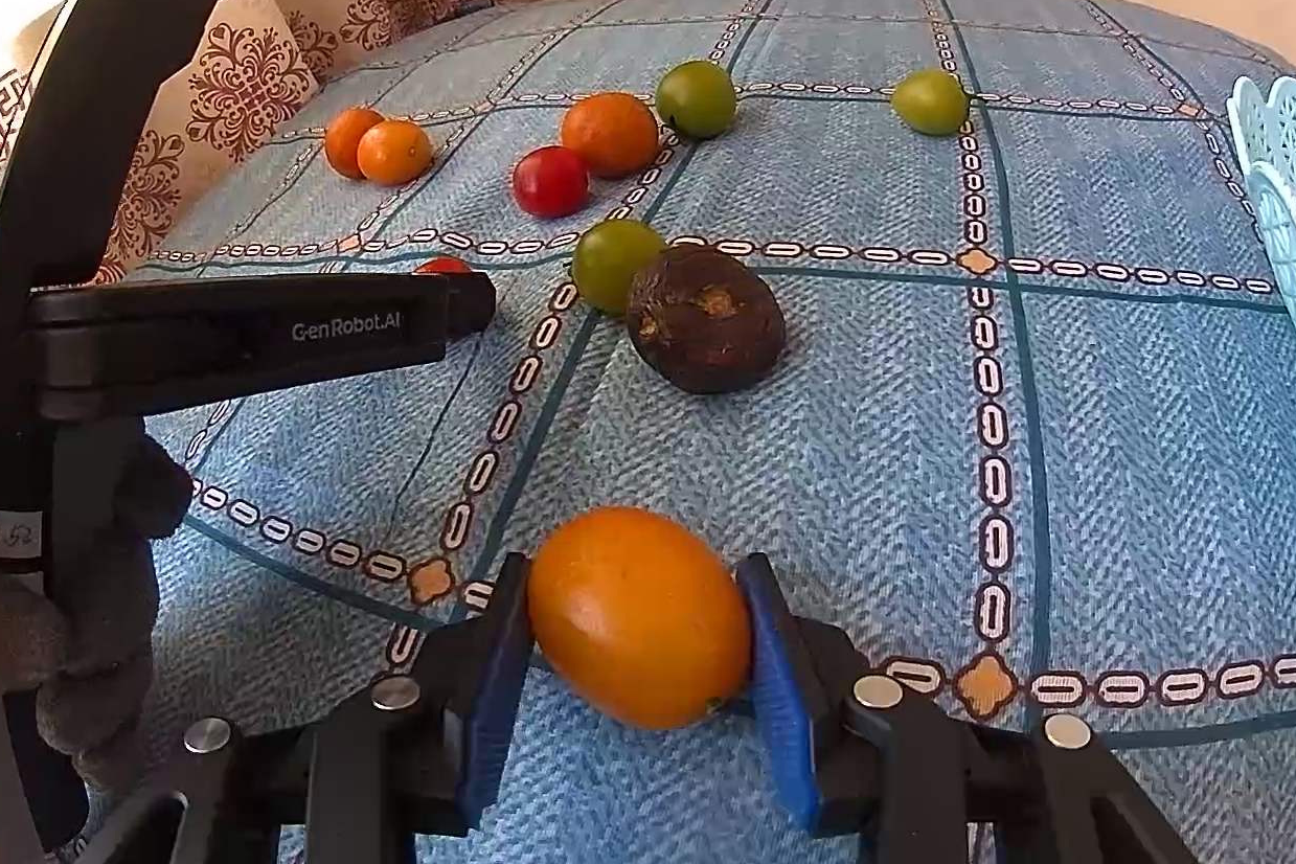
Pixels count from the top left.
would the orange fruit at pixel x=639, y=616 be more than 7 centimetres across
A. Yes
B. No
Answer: B
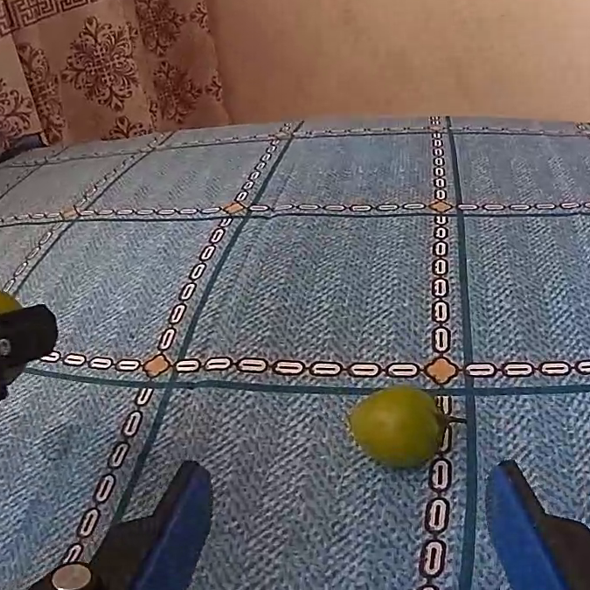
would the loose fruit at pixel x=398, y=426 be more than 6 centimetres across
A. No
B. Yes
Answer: A
